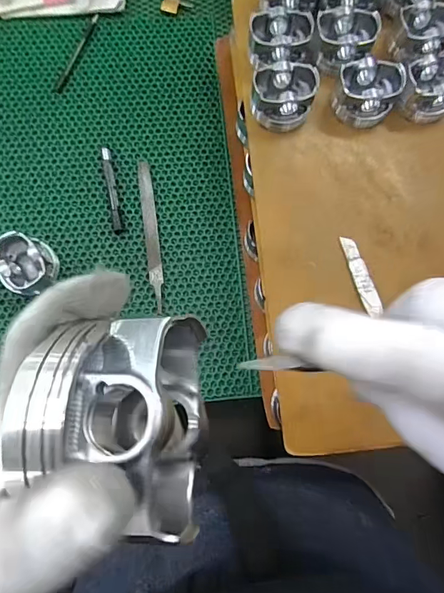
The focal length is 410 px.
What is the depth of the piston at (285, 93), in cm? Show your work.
Edges: (285, 61), (285, 132)
Physical span parallel to the image plane: about 9.2 cm
Span in pixels = 132 - 61 = 71 px
Distance = focal length * physical span / span in pixels = 410 * 9.2 / 71 = 53.1 cm
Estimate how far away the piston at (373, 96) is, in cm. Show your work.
Edges: (334, 92), (402, 92)
Physical span parallel to the image plane: about 8.8 cm
Span in pixels = 402 - 334 = 68 px
Distance = focal length * physical span / span in pixels = 410 * 8.8 / 68 = 53.1 cm
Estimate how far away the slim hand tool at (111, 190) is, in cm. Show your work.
Edges: (104, 147), (119, 234)
Physical span parallel to the image plane: about 13.5 cm
Span in pixels = sqrt((119 - 104)^2 + (234 - 147)^2) = 88 px
Distance = focal length * physical span / span in pixels = 410 * 13.5 / 88 = 62.9 cm
